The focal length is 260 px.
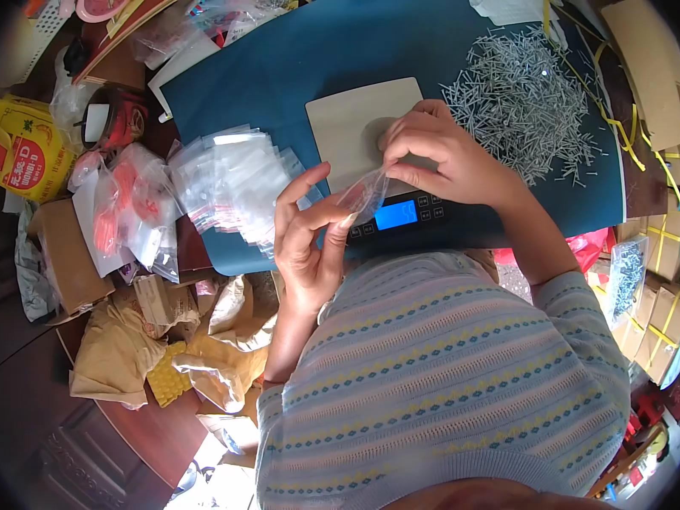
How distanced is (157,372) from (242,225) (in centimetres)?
98.9

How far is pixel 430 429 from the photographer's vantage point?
14.9cm

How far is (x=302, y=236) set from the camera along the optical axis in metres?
0.198

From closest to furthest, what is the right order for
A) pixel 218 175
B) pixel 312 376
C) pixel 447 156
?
pixel 447 156 < pixel 312 376 < pixel 218 175

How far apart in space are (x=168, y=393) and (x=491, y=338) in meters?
1.322

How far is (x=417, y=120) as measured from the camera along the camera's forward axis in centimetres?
20.0

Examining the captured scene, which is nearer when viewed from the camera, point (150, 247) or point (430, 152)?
point (430, 152)

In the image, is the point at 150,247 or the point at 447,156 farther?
the point at 150,247

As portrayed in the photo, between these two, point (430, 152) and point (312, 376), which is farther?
point (312, 376)

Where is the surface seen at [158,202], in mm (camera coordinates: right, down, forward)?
(-325, -95, 378)

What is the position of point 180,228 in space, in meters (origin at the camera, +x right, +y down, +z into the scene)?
(-0.304, -0.050, 0.431)

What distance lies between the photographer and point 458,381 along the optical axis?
165 millimetres

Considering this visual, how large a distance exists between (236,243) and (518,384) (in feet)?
1.393

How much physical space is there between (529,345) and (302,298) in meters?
0.209

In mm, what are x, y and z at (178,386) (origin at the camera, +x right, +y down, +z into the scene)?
(-799, 658, 996)

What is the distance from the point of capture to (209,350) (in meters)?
0.681

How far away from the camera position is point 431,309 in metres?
0.213

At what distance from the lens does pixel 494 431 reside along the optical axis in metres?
0.126

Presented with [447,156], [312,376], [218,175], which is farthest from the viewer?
[218,175]

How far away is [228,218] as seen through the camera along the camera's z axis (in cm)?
39.4

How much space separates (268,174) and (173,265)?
259 mm

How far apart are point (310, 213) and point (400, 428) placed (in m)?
0.179

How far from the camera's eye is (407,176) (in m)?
0.221
